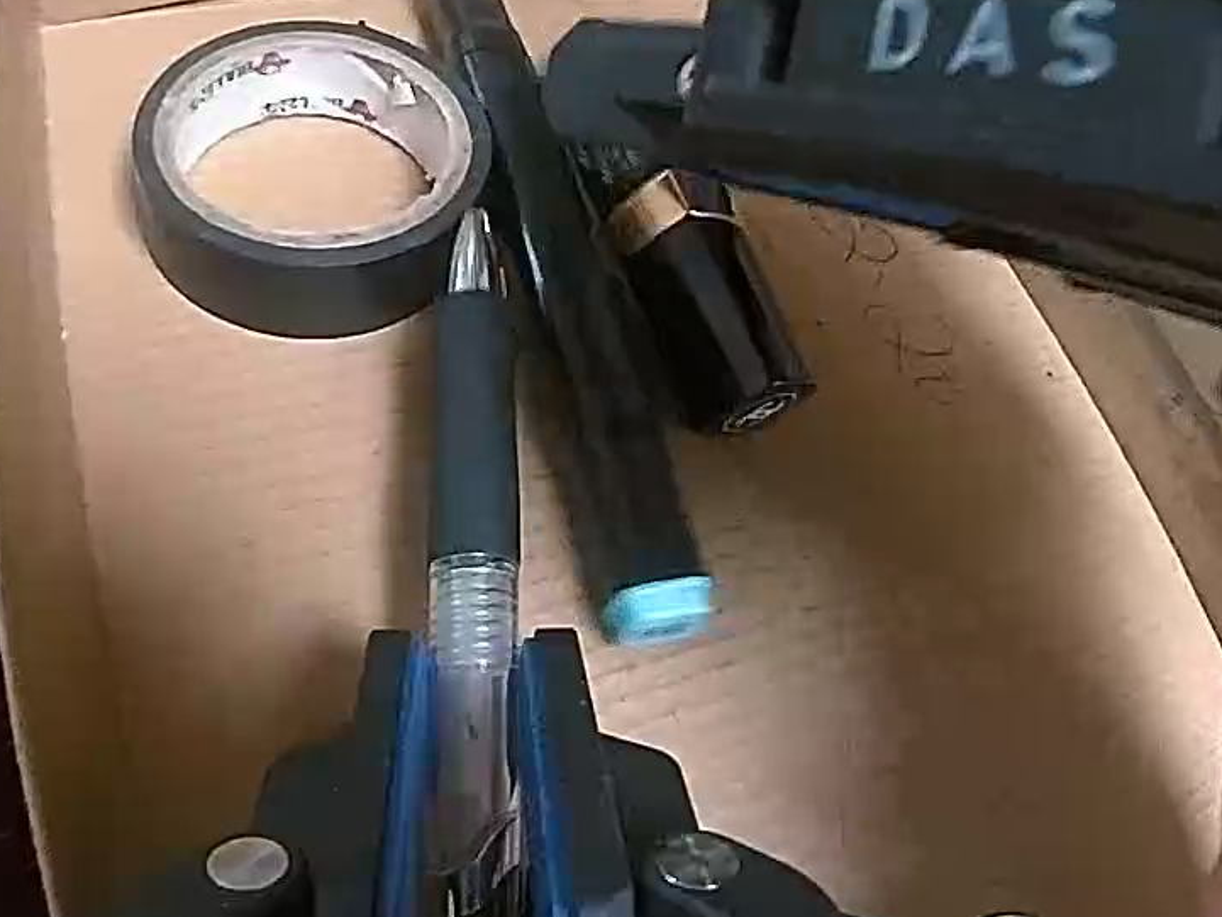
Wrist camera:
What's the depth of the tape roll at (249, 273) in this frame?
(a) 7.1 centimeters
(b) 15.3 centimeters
b
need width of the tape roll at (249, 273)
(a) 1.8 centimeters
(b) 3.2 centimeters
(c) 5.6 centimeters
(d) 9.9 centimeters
c
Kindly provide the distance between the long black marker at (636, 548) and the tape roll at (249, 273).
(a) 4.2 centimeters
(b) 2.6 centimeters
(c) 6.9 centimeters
c
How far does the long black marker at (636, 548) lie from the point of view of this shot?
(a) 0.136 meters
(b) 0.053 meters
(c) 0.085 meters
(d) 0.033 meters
a
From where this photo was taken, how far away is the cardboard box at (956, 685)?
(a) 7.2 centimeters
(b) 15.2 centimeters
b
